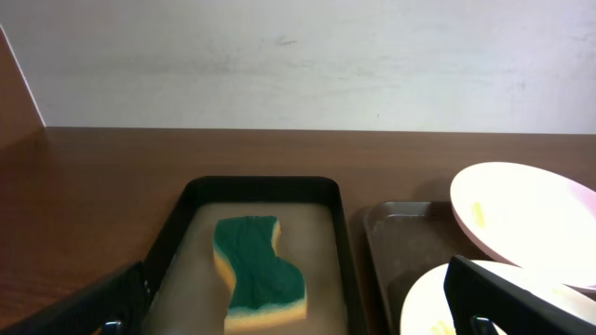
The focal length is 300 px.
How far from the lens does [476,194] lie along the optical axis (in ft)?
1.271

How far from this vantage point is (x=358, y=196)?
0.423 meters

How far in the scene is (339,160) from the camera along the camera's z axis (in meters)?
0.515

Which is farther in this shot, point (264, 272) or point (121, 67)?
point (121, 67)

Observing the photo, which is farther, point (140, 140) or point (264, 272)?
point (140, 140)

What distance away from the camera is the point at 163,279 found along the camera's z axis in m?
0.294

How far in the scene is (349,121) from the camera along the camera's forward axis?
617 millimetres

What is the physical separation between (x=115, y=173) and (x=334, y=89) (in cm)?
40.7

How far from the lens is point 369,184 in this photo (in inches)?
17.81

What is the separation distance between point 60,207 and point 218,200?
20.8cm

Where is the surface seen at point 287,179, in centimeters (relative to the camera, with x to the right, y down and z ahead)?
(-1.4, 1.4, 40.7)

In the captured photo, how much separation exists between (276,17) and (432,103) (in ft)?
1.114

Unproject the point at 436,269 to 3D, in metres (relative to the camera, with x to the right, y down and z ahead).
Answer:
(0.125, 0.091, 0.272)

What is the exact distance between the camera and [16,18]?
0.535 m

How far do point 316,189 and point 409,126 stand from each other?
0.316 metres

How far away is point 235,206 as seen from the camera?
0.397m

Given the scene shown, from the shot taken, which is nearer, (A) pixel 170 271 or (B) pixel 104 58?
(A) pixel 170 271

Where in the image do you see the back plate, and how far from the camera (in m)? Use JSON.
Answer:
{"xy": [522, 219], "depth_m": 0.376}
